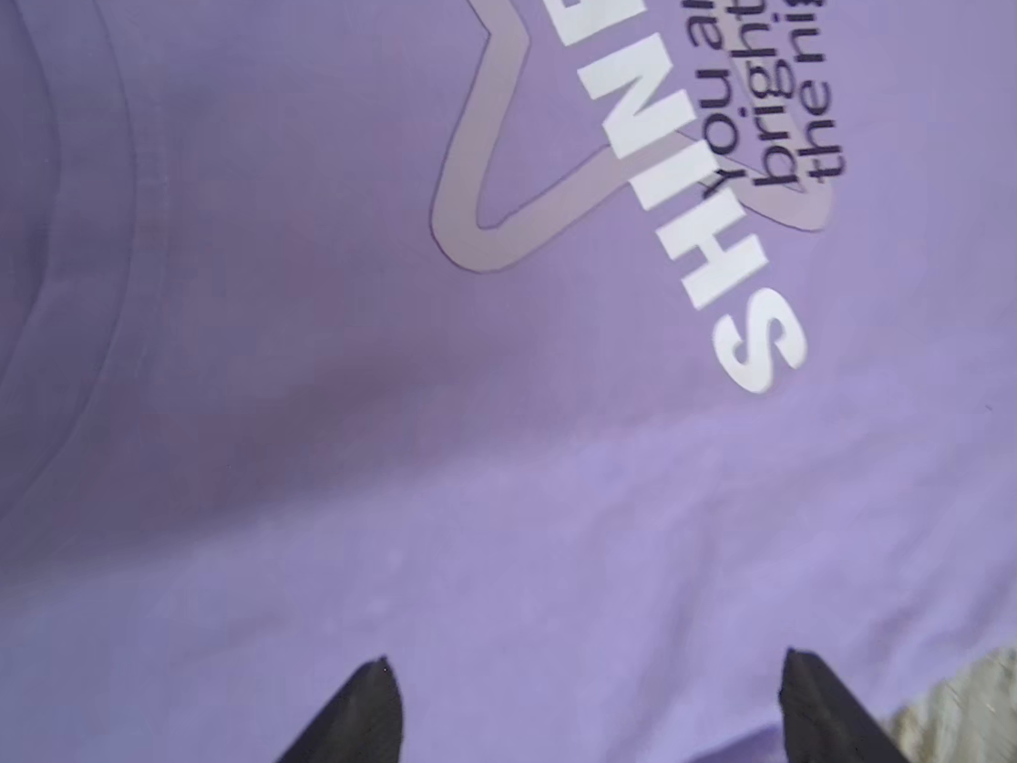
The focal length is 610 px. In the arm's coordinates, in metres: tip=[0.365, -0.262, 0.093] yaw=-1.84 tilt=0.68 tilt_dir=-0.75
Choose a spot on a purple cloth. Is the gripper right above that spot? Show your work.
Purple cloth: at (281, 381)
Going straight down, the gripper lands at: (486, 579)
Offset right in the image: about -0.053 m
Offset up in the image: about 0.049 m
Image right, in the arm's axes = (cos(yaw), sin(yaw)) = (cos(-1.84), sin(-1.84)) = (-0.266, -0.964)
Image up, in the arm's axes = (-sin(yaw), cos(yaw)) = (0.964, -0.266)
Move = offset right * image right + offset up * image up = -0.053 * (-0.266, -0.964) + 0.049 * (0.964, -0.266) = (0.061, 0.038) m
New position = tip + move = (0.365, -0.262) + (0.061, 0.038) = (0.426, -0.224) m
Length of the move = sqrt(0.061^2 + 0.038^2) = 0.072 m
Lined up (within 0.02 m)? 0.072 >= 0.02, so no
